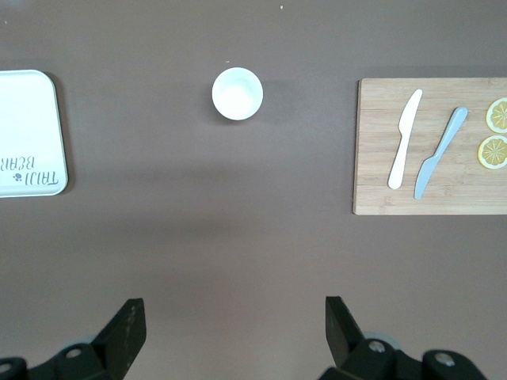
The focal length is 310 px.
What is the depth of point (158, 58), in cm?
52.9
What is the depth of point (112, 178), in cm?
56.3
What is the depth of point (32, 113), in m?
0.54
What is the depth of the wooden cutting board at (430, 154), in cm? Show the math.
True size ≈ 23.6 cm
Edge pixels: (430, 78), (430, 214)
Size in the image = 214 - 78 = 136 px
Distance = focal length × true size / size in the image = 310 × 23.6 / 136 = 53.8 cm
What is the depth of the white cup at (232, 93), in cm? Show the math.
True size ≈ 7.8 cm
Edge pixels: (211, 93), (262, 93)
Size in the image = 262 - 211 = 51 px
Distance = focal length × true size / size in the image = 310 × 7.8 / 51 = 47.4 cm
